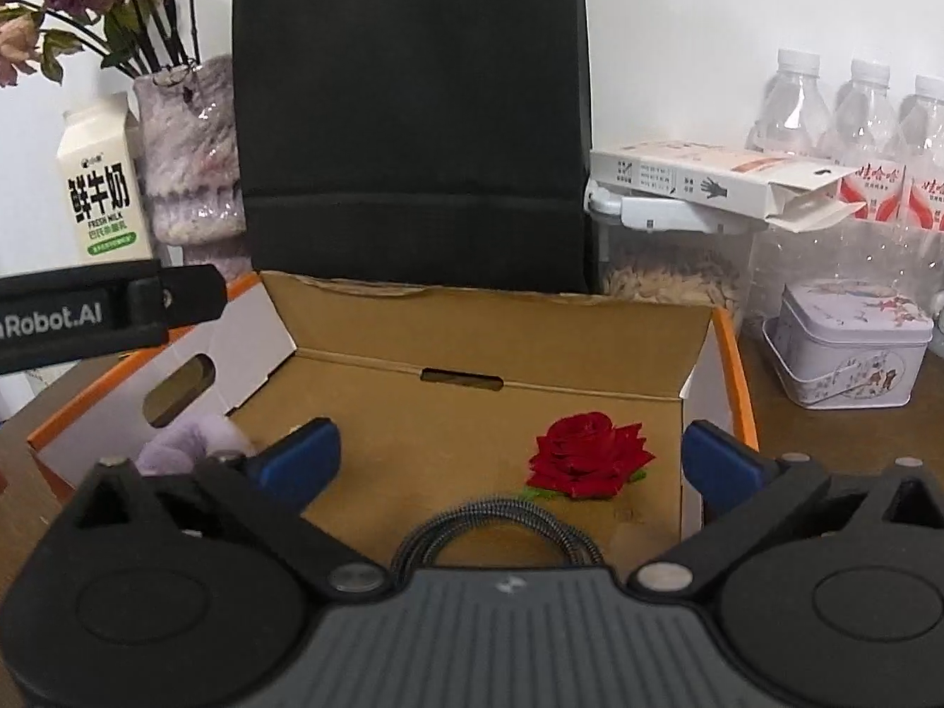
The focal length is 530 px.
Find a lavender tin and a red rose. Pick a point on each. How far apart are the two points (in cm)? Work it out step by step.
Lavender tin: at (851, 356), depth ≈ 28.7 cm
Red rose: at (589, 462), depth ≈ 24.9 cm
Difference across the image ≈ 18.5 cm
Depth difference = 28.7 − 24.9 = 3.8 cm
Straight-line distance = √(difference across the image² + depth difference²) = √(18.5² + 3.8²) = 18.9 cm
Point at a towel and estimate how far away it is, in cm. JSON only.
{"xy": [187, 444], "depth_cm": 22.0}
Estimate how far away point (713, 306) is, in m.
0.29
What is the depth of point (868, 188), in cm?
32.1
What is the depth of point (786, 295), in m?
0.34
